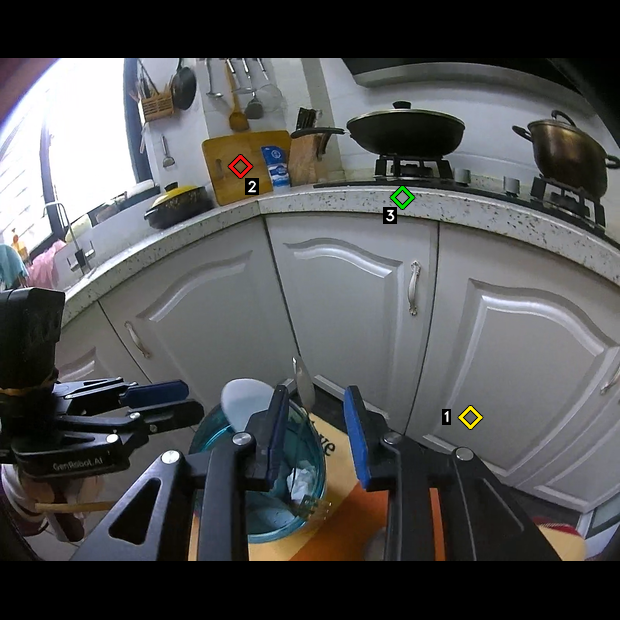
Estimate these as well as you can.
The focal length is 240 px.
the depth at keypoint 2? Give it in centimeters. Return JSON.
{"answer_cm": 70.0}
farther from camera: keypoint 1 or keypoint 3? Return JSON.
{"answer": "keypoint 1"}
